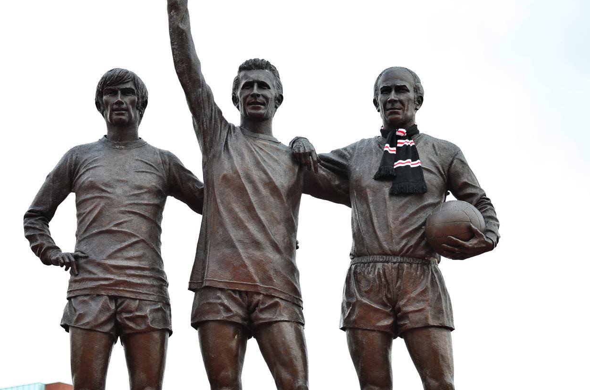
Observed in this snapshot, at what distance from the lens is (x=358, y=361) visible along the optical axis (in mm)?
8658

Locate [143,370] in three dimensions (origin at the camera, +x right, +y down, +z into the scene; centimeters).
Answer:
(-118, 137, 858)

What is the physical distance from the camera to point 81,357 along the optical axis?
853 cm

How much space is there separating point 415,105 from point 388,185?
813 mm

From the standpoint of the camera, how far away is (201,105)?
30.0ft

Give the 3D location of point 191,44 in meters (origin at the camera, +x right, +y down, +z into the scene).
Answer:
(-0.84, -1.23, 9.05)

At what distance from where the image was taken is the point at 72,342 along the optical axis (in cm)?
861

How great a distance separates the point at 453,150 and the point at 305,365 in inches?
89.8

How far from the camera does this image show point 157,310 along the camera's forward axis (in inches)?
344

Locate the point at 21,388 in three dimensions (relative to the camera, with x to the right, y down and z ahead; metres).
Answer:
(-16.53, 11.65, 66.33)

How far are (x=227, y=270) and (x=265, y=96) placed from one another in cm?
156

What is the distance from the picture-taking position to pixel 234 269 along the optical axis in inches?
339

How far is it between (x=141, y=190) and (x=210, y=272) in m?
1.00

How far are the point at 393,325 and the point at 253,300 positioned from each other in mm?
1126

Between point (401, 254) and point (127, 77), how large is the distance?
2.75m

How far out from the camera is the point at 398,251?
8795mm

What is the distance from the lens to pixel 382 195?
9.02m

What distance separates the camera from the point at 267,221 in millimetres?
8826
